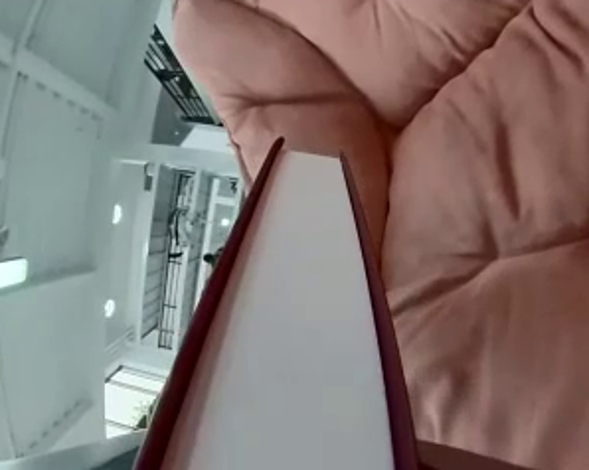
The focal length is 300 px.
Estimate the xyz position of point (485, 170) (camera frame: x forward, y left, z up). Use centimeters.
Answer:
(21.3, -14.5, 5.2)

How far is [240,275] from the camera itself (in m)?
0.102

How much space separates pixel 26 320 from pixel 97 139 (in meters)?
2.129

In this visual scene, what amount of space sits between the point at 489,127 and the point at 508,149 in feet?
0.082

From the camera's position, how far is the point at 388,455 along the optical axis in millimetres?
64

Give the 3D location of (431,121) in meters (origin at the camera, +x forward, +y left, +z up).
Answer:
(0.271, -0.129, 0.109)

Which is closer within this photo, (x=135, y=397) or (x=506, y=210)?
(x=506, y=210)

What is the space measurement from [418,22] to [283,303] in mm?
302

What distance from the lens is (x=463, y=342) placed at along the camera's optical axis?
0.178 m

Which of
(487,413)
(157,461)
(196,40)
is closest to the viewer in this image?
(157,461)

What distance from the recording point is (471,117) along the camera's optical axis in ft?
0.750

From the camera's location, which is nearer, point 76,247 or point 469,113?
point 469,113

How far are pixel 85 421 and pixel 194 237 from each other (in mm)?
2885

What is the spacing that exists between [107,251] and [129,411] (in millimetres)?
2488

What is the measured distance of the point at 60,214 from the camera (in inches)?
100.80

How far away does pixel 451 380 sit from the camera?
17.2 centimetres

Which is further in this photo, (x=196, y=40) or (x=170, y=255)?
(x=170, y=255)

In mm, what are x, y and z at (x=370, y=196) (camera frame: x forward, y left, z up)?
(324, -82, 42)

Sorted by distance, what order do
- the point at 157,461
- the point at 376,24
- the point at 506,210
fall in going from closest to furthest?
the point at 157,461
the point at 506,210
the point at 376,24

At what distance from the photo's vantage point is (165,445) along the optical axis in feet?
0.194

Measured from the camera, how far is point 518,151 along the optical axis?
0.632ft

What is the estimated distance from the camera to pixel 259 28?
0.387m

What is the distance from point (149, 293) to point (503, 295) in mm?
3162
